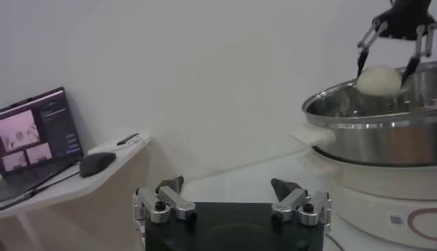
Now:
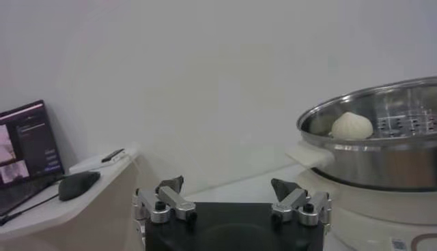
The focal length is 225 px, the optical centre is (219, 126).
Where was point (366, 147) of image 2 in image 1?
[368, 125]
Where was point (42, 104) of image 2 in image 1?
[63, 90]
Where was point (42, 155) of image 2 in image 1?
[64, 139]
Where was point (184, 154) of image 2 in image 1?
[194, 139]
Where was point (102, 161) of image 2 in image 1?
[117, 144]
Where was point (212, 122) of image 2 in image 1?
[222, 108]
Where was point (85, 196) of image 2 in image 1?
[103, 173]
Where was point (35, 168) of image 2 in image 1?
[58, 150]
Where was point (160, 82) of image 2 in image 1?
[172, 69]
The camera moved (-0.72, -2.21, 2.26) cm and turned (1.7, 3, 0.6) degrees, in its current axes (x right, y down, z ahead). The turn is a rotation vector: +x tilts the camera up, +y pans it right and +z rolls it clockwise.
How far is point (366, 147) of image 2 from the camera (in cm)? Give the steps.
Same point in image 1: (368, 125)
Lens distortion: small
With the camera's turn undone = (368, 125) rotated by (-1.7, -3, -0.6) degrees = (352, 130)
Parallax in y = 130 - 147 = -17 px
Pixels from centre = 130 - 126 = 4 px
Depth = (focal length × move down - pixels from centre × move ahead) / parallax = (225 × (-2.21) - 4 × 2.26) / (-17) = (-497.25 - 9.04) / (-17) = -506.29 / (-17) = 29.8 cm
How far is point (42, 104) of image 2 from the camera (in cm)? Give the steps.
Same point in image 1: (63, 90)
Lens distortion: small
With the camera's turn undone = (63, 90) rotated by (-1.7, -3, -0.6) degrees = (45, 97)
Parallax in y = 97 - 104 = -7 px, too small to triangulate
Estimated depth ≈ 71.6 cm
